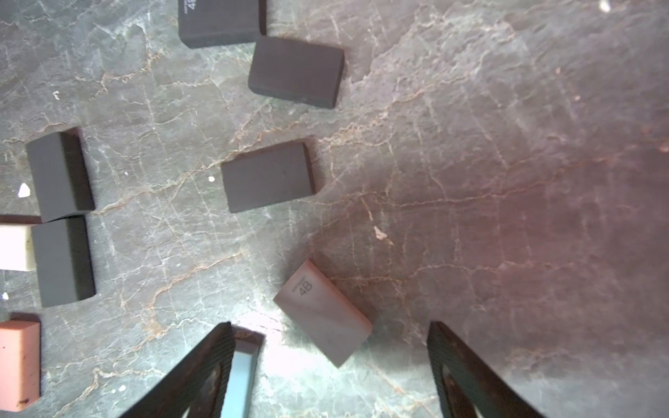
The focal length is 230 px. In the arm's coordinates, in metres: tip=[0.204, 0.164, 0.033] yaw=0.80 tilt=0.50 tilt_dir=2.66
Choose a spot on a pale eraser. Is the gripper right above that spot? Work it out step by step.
Pale eraser: at (310, 299)
Spot straight below the gripper: (337, 319)
Gap right in the picture ~ -0.013 m
Gap up in the picture ~ 0.008 m
Picture right, in the arm's axes = (cos(yaw), sin(yaw)) = (cos(0.80), sin(0.80)) = (0.697, 0.717)
Picture up, in the arm's axes = (-sin(yaw), cos(yaw)) = (-0.717, 0.697)
Move = gap right * picture right + gap up * picture up = -0.013 * (0.697, 0.717) + 0.008 * (-0.717, 0.697) = (-0.015, -0.004) m
Target = tip + move = (0.204, 0.164) + (-0.015, -0.004) = (0.189, 0.160) m
Distance to move = sqrt((-0.015)**2 + (-0.004)**2) = 0.016 m
Lined up (within 0.02 m)? 0.016 < 0.02, so yes
